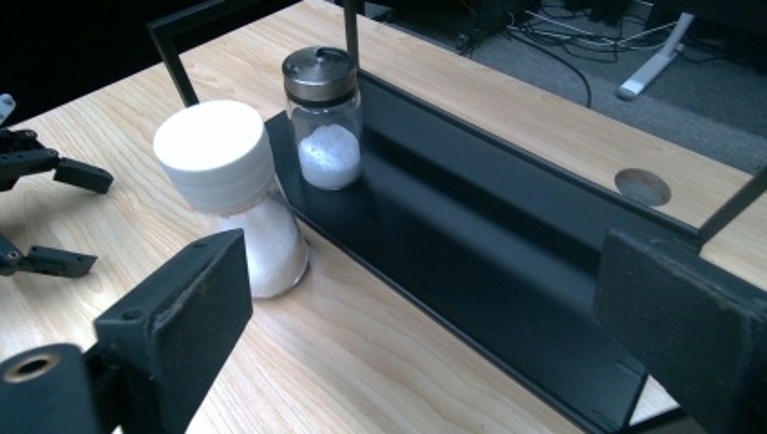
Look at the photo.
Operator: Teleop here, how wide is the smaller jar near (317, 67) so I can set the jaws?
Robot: Roughly 5.3 centimeters
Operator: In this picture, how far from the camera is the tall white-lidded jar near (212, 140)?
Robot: Roughly 20.1 centimeters
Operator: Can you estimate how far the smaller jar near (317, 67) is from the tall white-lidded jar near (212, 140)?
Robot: Roughly 11.2 centimeters
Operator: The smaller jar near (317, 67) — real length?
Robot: Roughly 11.3 centimeters
